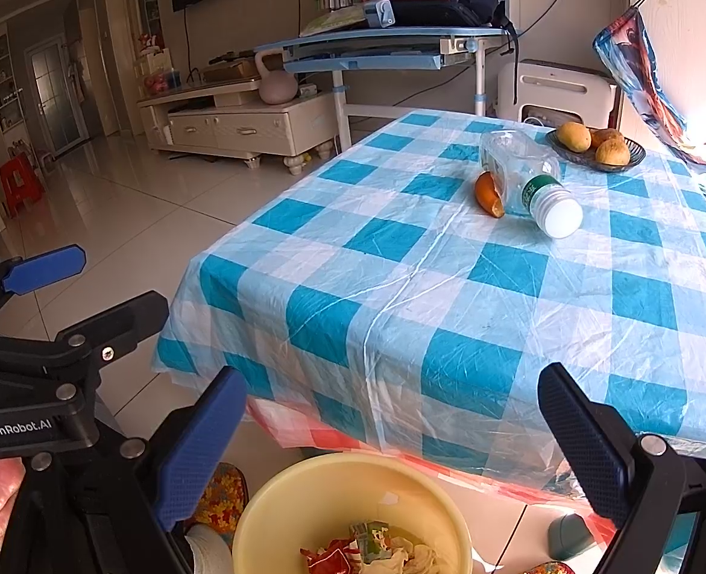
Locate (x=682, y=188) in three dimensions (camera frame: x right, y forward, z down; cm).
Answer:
(41.8, 32.1, -12.2)

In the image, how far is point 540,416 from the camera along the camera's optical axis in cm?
18.4

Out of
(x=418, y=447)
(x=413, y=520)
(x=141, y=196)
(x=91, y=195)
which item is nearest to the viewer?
(x=418, y=447)

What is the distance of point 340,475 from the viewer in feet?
1.172

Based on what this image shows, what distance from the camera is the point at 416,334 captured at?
224 millimetres

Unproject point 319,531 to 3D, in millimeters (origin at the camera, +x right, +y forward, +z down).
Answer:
(-53, 424, 332)

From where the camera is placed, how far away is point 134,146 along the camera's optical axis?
2.698 meters

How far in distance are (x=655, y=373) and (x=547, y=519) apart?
43.0 cm

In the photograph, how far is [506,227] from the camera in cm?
30.6

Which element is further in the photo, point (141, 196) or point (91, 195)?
point (91, 195)

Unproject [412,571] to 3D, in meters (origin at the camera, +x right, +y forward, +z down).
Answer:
(0.067, 0.385, 0.384)

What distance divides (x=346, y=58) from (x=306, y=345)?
3.172 feet

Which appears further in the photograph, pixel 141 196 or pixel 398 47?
pixel 141 196

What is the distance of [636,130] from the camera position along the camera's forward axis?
2.423 ft

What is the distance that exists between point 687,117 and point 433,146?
81.8 centimetres

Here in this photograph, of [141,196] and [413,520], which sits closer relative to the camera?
[413,520]

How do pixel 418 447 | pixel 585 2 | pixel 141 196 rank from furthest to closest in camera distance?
pixel 141 196 > pixel 585 2 > pixel 418 447

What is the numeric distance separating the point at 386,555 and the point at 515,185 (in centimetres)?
47.7

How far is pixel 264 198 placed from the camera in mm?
1397

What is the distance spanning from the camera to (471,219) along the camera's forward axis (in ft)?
1.061

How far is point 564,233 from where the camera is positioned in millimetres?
263

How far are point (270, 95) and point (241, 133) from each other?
271mm

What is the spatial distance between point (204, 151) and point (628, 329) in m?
2.064
